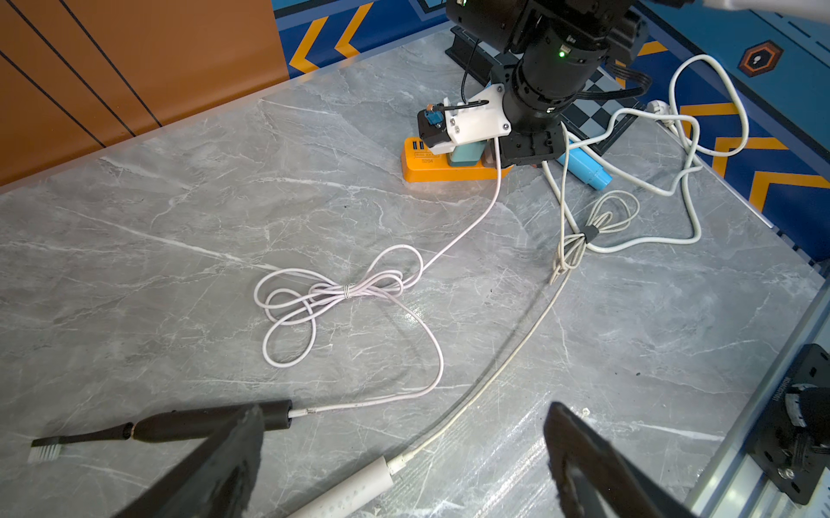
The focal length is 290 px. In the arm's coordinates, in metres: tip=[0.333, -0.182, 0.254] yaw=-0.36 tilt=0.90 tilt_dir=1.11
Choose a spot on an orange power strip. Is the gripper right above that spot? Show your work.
Orange power strip: at (425, 166)
Going straight down, the gripper lands at: (378, 401)
Gap right in the image: about 0.053 m
Gap up in the image: about 0.272 m
Image right, in the arm's axes = (cos(yaw), sin(yaw)) = (cos(-0.36), sin(-0.36)) = (0.936, -0.352)
Image up, in the arm's axes = (-sin(yaw), cos(yaw)) = (0.352, 0.936)
Move = gap right * image right + gap up * image up = 0.053 * (0.936, -0.352) + 0.272 * (0.352, 0.936) = (0.145, 0.236) m
New position = tip + move = (0.333, -0.182) + (0.145, 0.236) = (0.478, 0.054) m
Length of the move = sqrt(0.145^2 + 0.236^2) = 0.277 m
Lined up (within 0.02 m)? 0.277 >= 0.02, so no
